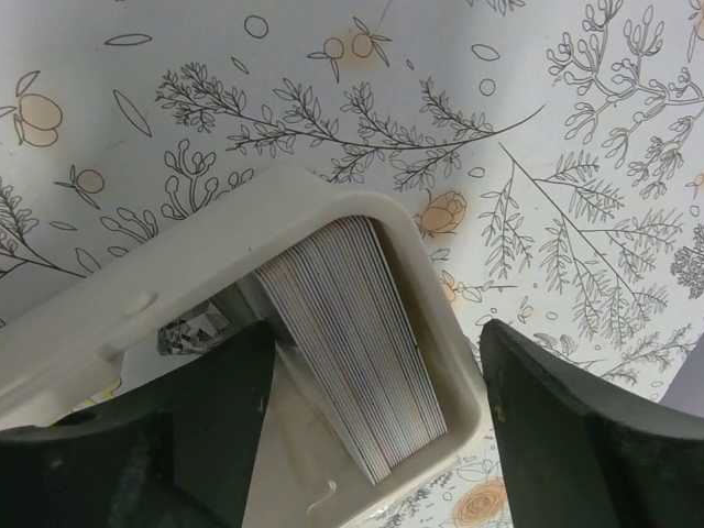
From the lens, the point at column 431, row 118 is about 16.1 centimetres away.
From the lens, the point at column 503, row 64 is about 16.1 centimetres away.
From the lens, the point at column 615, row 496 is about 6.1 centimetres away.
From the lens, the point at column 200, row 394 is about 9.1 centimetres away.
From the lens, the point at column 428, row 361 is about 13.8 centimetres away.
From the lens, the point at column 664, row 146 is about 20.1 centimetres away.
